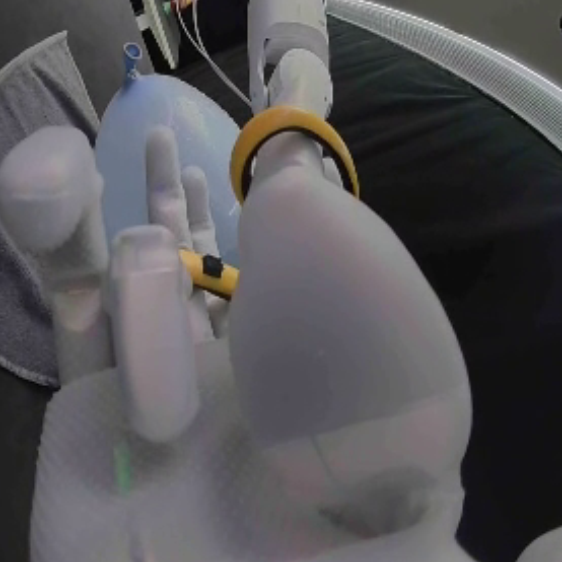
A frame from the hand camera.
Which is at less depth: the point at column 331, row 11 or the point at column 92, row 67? Between the point at column 331, row 11 and the point at column 92, row 67, the one that comes first in depth is the point at column 92, row 67.
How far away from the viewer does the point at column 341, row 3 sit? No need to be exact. The depth of the point at column 341, row 3 is 2.0 metres.
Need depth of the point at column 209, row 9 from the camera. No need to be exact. Along the camera's viewing axis, the point at column 209, row 9 is 2.0 metres out.
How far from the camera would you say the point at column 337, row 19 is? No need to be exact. The distance from the camera to the point at column 337, row 19 is 2.1 metres.
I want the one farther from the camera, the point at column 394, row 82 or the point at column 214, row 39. Measured from the camera, the farther of the point at column 394, row 82 and the point at column 214, row 39 is the point at column 214, row 39.
